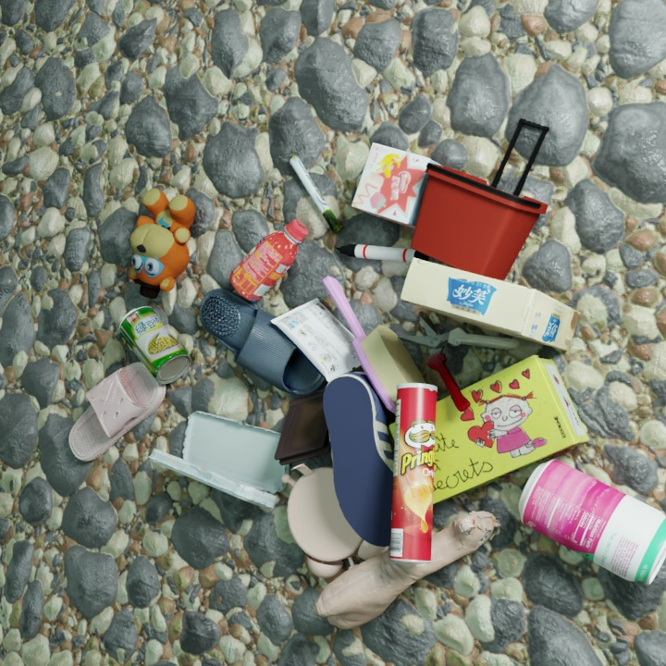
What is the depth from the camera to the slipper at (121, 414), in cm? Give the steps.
Opposite edges: (69, 448), (156, 378)
True size parallel to the image plane ≈ 18.7 cm
Size in the image = √((156 - 69)² + (448 - 378)²) = 112 px
Focal length ≈ 850 px
Depth = focal length × true size / size in the image = 850 × 18.7 / 112 = 141.9 cm
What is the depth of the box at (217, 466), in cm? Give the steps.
Opposite edges: (151, 452), (278, 499)
True size parallel to the image plane ≈ 20.6 cm
Size in the image = √((278 - 151)² + (499 - 452)²) = 135 px
Depth = focal length × true size / size in the image = 850 × 20.6 / 135 = 129.7 cm
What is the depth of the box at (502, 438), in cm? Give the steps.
Opposite edges: (434, 489), (586, 426)
True size parallel to the image plane ≈ 21.0 cm
Size in the image = √((586 - 434)² + (489 - 426)²) = 165 px
Depth = focal length × true size / size in the image = 850 × 21.0 / 165 = 108.2 cm
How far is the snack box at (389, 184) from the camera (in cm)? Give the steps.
Opposite edges: (405, 150), (382, 218)
True size parallel to the image plane ≈ 9.8 cm
Size in the image = √((405 - 382)² + (218 - 150)²) = 72 px
Depth = focal length × true size / size in the image = 850 × 9.8 / 72 = 115.7 cm
